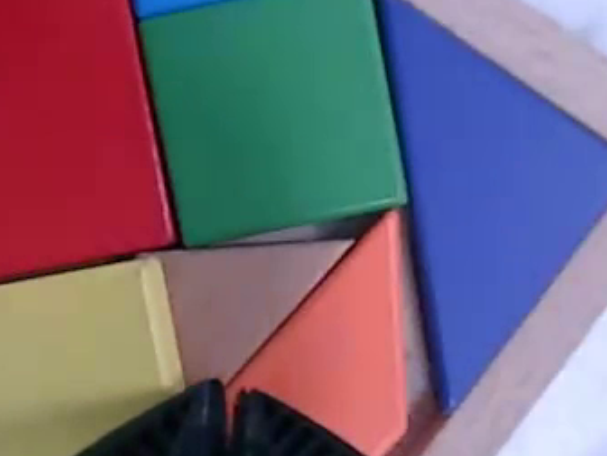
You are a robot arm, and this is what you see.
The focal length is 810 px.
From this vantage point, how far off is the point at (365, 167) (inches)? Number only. 4.8
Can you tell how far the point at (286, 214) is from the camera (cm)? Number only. 12.3
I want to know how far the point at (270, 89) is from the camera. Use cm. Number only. 12.2
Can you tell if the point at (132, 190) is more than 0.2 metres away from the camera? No
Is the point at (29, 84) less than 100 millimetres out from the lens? No
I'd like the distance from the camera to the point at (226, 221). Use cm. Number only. 12.3
